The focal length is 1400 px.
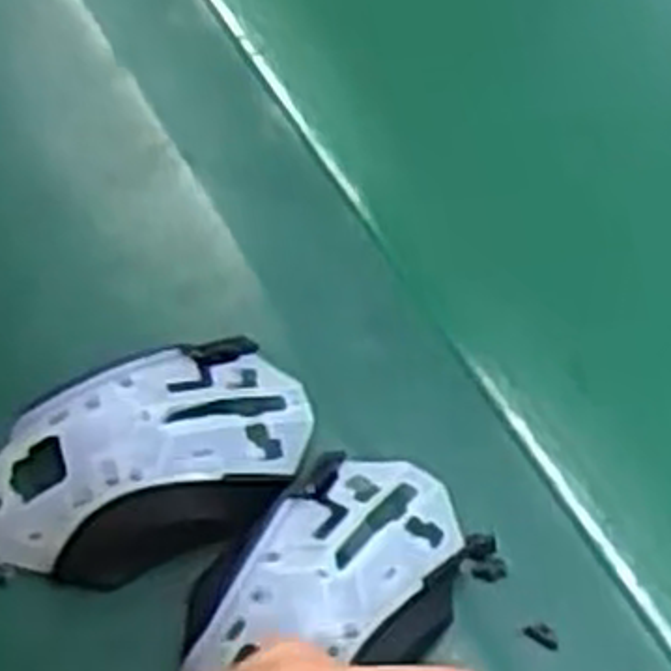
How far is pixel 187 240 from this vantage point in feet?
1.88

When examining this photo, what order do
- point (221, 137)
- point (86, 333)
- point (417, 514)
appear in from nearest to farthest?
1. point (417, 514)
2. point (86, 333)
3. point (221, 137)

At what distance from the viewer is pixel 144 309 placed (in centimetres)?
55.3

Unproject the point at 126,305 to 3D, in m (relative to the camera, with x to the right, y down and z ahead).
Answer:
(-0.081, -0.012, 0.555)

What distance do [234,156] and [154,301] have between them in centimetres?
9.7

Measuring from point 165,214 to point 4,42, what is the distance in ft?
0.40

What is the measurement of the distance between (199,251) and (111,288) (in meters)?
0.04

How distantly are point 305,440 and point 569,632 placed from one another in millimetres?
114

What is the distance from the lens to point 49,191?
58.7 centimetres

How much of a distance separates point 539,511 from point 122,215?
211 millimetres

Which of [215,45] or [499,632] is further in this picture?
[215,45]

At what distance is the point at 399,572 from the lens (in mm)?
470

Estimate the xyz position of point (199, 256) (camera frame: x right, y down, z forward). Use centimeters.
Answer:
(-5.5, -3.2, 56.9)

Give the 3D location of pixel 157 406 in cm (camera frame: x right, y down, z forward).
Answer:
(-6.1, 2.4, 49.6)

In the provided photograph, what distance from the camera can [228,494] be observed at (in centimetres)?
49.0

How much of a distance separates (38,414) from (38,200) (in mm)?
117

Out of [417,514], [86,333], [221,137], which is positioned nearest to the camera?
[417,514]

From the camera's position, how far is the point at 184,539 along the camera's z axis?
49.0 cm

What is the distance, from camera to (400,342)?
0.55 m

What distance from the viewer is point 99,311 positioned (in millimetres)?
553

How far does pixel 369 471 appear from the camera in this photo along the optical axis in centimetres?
49.9

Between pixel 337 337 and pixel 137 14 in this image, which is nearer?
pixel 337 337

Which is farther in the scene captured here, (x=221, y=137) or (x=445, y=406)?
(x=221, y=137)
